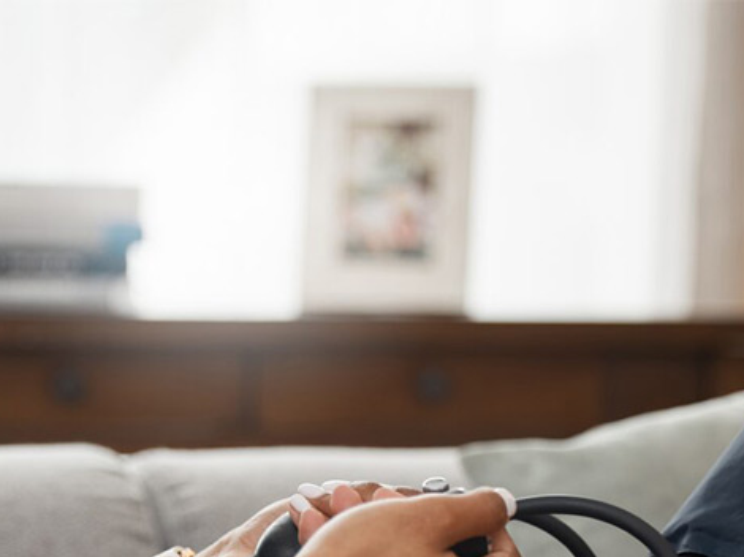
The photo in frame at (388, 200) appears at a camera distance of 2.92 m.
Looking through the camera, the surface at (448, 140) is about 2.90 m away.
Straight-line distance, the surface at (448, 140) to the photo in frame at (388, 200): 0.10 m.
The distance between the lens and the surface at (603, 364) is 2.62 m.
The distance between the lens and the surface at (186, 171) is 3.10 m.
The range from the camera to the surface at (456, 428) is 2.60 m.
